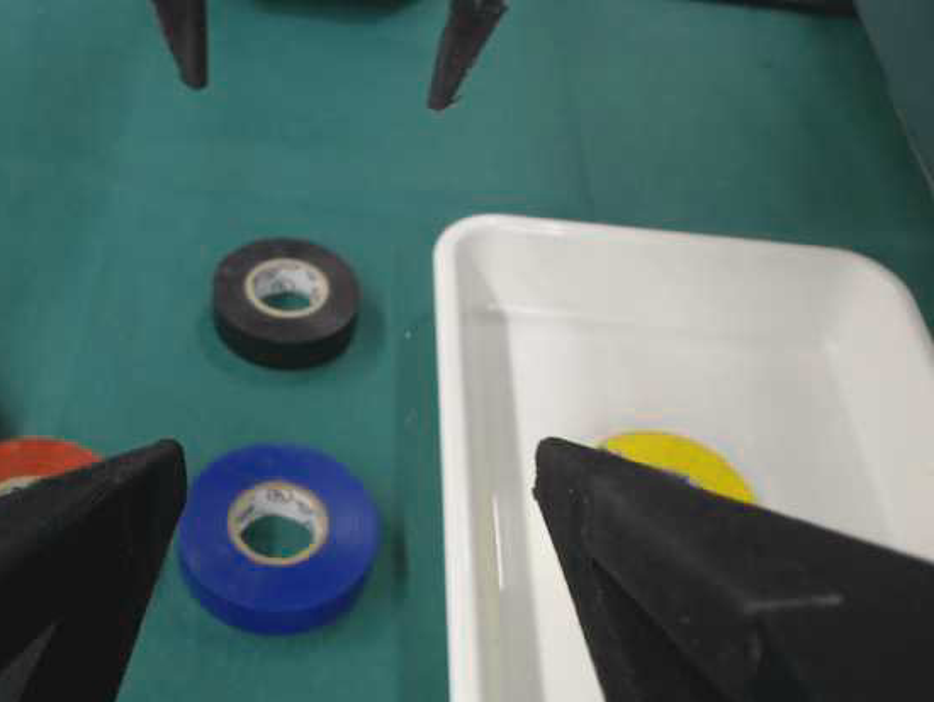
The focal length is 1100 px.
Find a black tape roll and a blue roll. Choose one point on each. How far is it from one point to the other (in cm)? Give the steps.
Black tape roll: at (264, 332), depth ~ 46.3 cm
Blue roll: at (272, 595), depth ~ 38.4 cm
Gap in the image plane ~ 9.9 cm
Depth gap = 46.3 - 38.4 = 7.9 cm
Straight-line distance = sqrt(gap in the image plane**2 + depth gap**2) = sqrt(9.9**2 + 7.9**2) = 12.7 cm
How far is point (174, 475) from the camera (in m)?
0.15
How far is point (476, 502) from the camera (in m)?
0.41
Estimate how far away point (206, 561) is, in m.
0.39
